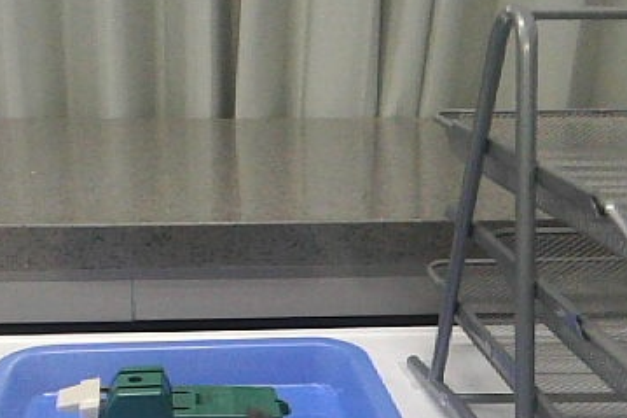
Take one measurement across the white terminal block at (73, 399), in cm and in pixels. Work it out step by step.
Real size ≈ 2.8 cm
Edge pixels: (56, 399), (100, 399)
Size in the image = 100 − 56 = 44 px
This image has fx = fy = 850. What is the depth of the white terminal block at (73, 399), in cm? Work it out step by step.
Distance = focal length × real size ÷ size in the image = 850 × 2.8 ÷ 44 = 54.1 cm
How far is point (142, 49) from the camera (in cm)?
130.0
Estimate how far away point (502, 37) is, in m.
0.469
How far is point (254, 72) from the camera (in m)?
1.319
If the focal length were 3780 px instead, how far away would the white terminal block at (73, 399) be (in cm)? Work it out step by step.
Distance = focal length × real size ÷ size in the image = 3780 × 2.8 ÷ 44 = 240.5 cm
